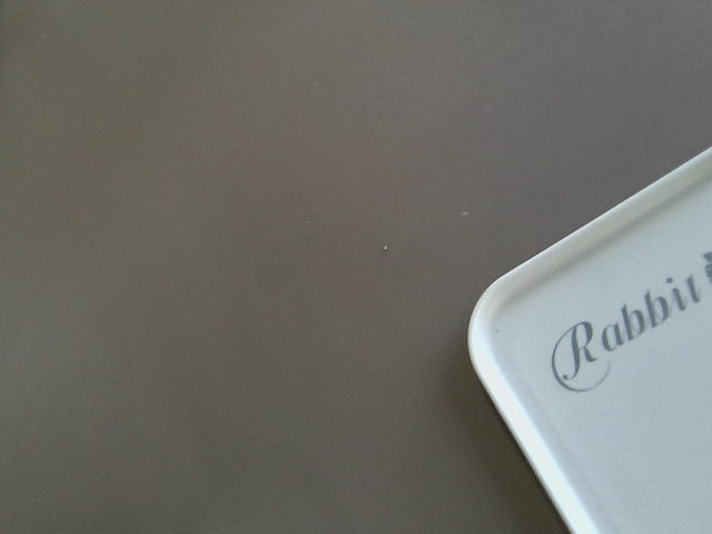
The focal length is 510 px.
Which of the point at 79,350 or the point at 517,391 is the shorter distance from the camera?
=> point at 517,391
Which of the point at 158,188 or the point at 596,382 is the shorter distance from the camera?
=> point at 596,382
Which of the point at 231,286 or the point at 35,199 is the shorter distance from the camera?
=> point at 231,286
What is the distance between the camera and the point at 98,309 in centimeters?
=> 34.4
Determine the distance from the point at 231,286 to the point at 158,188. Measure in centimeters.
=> 9.4
